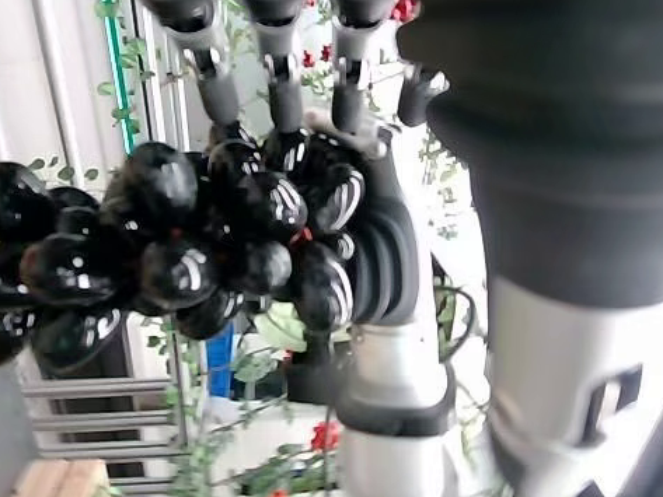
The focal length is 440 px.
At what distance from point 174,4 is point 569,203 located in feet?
0.338

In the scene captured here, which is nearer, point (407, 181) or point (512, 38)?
point (512, 38)

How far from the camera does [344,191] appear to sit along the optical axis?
0.176 metres

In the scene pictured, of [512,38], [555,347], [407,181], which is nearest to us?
[512,38]

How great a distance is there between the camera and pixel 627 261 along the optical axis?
7.3 centimetres

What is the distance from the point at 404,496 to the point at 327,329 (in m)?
0.184

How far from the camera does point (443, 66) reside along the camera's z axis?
0.240 ft

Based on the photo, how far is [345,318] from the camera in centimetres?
17.6

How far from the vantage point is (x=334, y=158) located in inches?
8.71

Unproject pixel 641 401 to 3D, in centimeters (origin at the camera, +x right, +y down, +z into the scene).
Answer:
(6.7, 3.3, 9.5)

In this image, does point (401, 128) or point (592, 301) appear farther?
point (401, 128)

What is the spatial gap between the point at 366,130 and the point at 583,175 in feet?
0.524

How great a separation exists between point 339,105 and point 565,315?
140mm

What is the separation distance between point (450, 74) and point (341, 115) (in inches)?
5.14

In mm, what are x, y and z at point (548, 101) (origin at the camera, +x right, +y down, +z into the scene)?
(31, -21, 62)

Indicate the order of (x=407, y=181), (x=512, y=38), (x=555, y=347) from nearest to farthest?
(x=512, y=38), (x=555, y=347), (x=407, y=181)

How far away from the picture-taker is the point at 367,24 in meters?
0.136

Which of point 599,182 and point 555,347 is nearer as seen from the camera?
point 599,182

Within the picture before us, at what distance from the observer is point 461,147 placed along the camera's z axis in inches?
3.02

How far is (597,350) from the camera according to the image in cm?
8.5

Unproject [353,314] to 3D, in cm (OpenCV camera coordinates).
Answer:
(1.1, 3.4, 22.4)

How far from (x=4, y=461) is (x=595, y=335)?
1061mm

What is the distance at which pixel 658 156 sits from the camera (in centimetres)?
6.1
